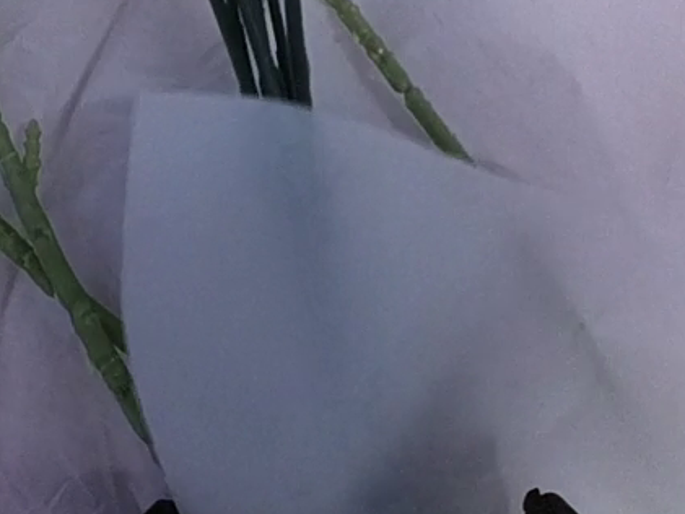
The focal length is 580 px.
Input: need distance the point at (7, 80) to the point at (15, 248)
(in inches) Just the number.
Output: 1.5
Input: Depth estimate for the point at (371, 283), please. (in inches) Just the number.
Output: 4.4
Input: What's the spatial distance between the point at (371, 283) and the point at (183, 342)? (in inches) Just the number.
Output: 1.5
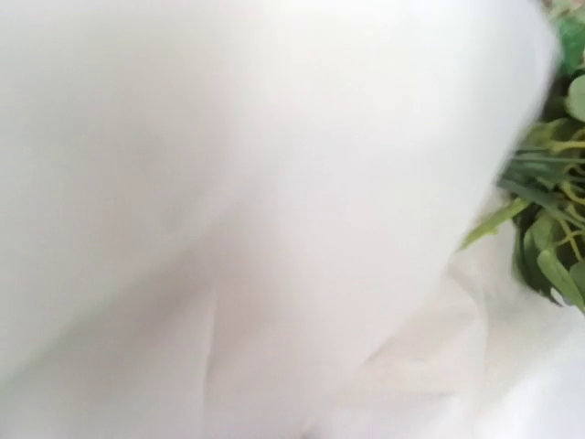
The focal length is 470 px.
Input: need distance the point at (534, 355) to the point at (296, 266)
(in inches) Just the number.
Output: 8.2
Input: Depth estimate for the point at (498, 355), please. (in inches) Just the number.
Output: 9.4
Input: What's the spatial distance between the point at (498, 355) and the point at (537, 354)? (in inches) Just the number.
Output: 2.8
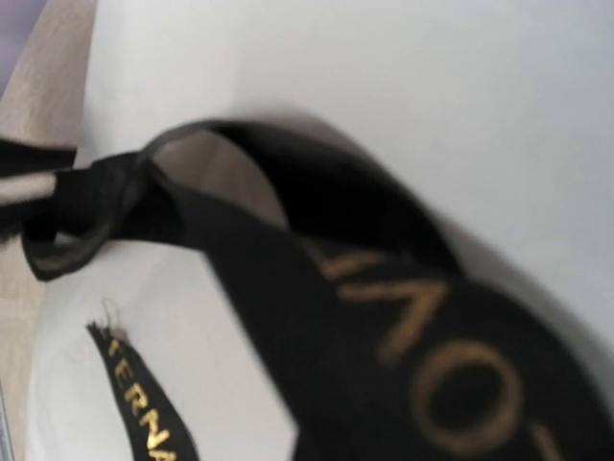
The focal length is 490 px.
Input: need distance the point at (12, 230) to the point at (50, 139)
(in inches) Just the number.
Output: 6.8
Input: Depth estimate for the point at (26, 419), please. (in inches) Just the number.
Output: 11.0
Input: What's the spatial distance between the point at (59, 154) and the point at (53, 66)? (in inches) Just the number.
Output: 9.5
